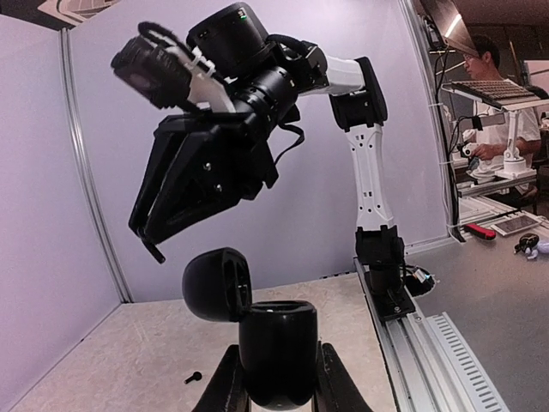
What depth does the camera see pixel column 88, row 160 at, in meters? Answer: Approximately 0.828 meters.
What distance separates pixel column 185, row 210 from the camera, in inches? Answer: Approximately 8.5 inches.
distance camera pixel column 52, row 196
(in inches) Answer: Approximately 27.0 inches.
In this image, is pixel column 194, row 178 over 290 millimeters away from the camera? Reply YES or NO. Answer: NO.
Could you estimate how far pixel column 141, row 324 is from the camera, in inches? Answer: Approximately 27.1 inches.
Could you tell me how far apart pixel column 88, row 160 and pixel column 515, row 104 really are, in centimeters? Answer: Approximately 118.3 centimeters.
